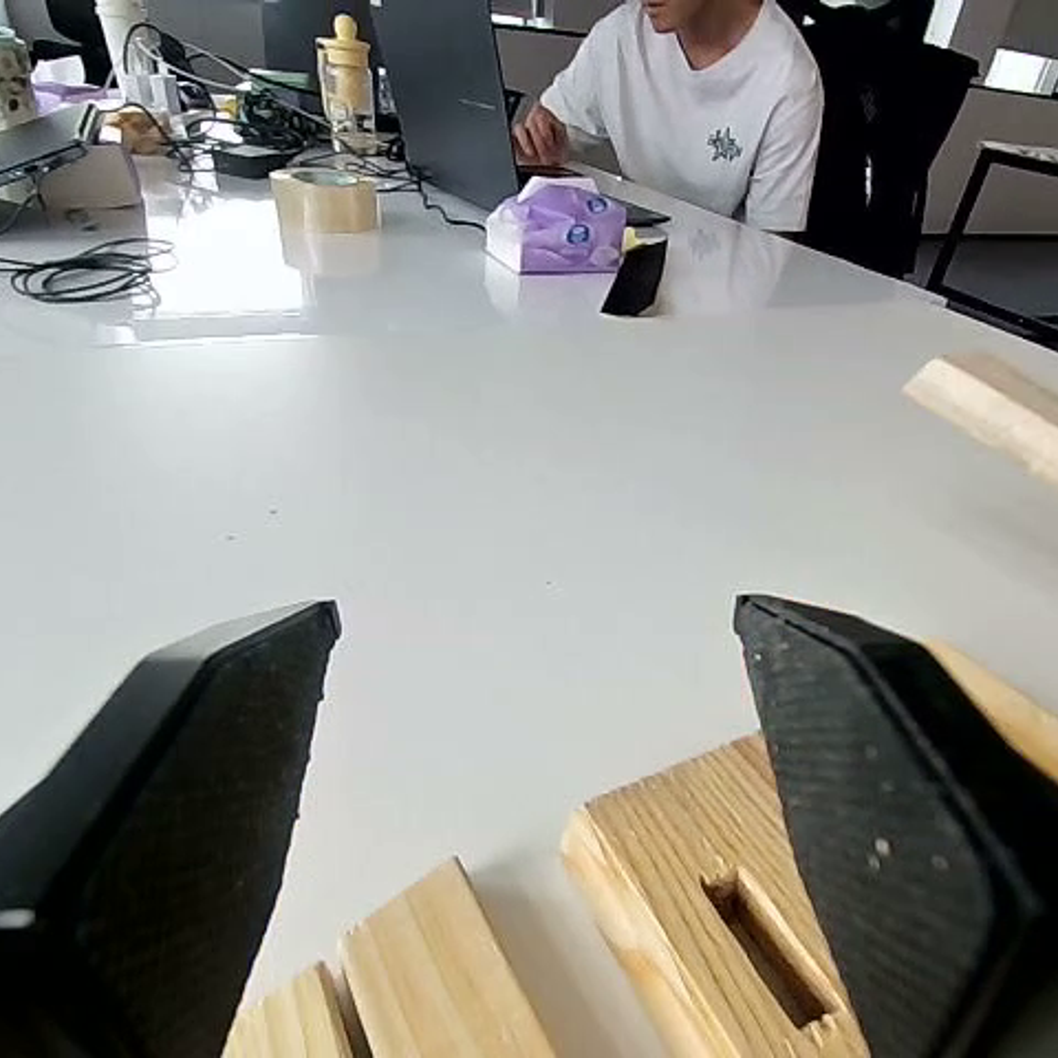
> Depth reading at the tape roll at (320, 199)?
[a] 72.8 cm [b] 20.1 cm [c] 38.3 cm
[a]
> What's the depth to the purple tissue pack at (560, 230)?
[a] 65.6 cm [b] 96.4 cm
[a]
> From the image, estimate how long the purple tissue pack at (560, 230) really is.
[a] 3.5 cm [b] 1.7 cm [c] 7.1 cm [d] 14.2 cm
[d]
